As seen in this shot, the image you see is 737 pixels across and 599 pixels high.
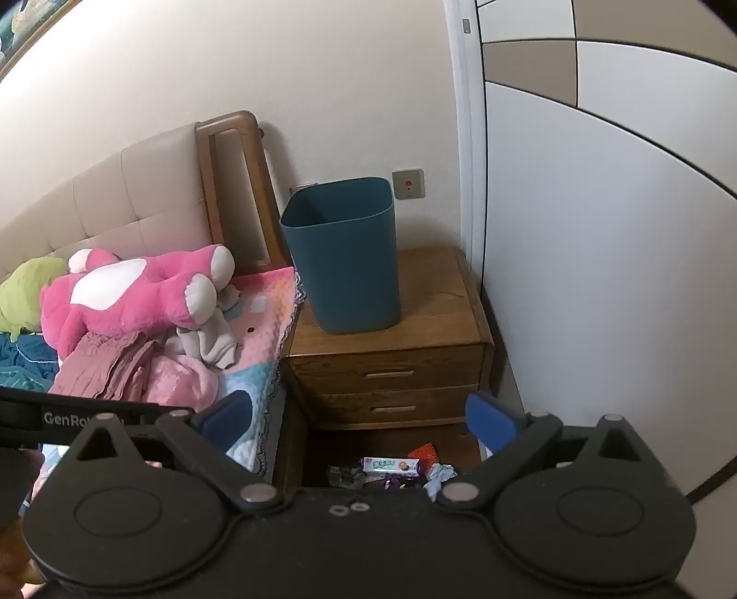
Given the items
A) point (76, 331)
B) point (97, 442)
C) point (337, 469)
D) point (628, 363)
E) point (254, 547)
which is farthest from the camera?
point (337, 469)

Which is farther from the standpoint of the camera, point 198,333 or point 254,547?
point 198,333

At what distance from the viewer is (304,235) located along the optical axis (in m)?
0.60

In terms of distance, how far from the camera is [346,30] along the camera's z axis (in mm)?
617

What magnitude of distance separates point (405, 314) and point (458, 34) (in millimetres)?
701

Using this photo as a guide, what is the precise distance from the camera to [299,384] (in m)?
0.84

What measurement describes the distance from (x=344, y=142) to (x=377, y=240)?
0.39m

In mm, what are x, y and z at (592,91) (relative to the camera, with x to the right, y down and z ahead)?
(263, -253, 255)

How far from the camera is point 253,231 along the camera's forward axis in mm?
930

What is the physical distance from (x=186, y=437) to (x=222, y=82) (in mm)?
946

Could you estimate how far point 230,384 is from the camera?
69.2 centimetres

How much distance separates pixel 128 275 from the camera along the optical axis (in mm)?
725

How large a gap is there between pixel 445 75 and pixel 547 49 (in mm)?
444

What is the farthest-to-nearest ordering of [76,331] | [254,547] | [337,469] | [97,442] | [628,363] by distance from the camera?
[337,469] → [76,331] → [628,363] → [97,442] → [254,547]

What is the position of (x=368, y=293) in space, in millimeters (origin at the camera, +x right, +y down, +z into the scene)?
(15, -41, 697)

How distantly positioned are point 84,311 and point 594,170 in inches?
41.49

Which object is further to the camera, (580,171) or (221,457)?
(580,171)

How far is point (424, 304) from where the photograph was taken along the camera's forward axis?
0.81 metres

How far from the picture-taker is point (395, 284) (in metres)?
0.71

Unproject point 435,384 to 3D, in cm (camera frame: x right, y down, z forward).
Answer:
(18.4, 17.5, 82.4)

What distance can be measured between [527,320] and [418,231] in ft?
1.49

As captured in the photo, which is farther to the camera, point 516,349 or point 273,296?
point 273,296

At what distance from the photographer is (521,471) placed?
2.48 inches
